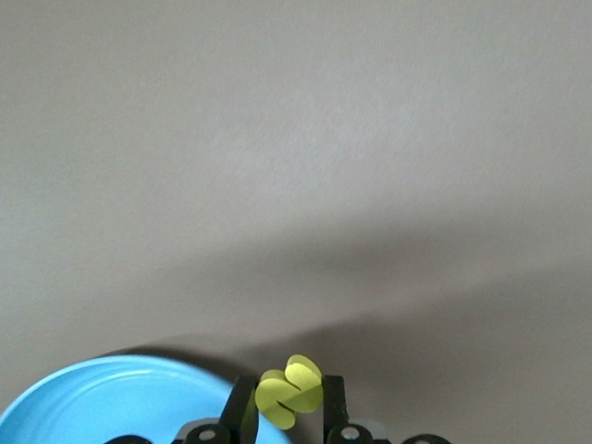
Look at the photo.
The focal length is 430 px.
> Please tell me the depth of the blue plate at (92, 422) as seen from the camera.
255 mm.
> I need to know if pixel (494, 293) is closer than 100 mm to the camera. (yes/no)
No.
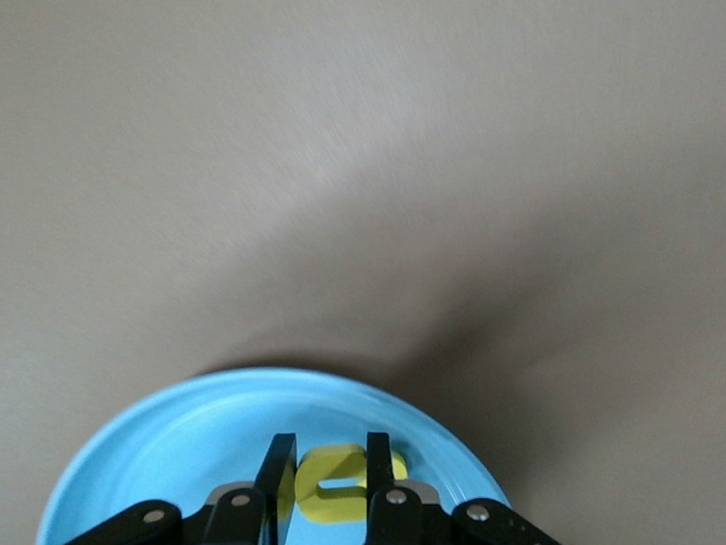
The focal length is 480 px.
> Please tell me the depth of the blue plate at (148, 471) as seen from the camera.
196 mm.
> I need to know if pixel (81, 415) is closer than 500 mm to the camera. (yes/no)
Yes.
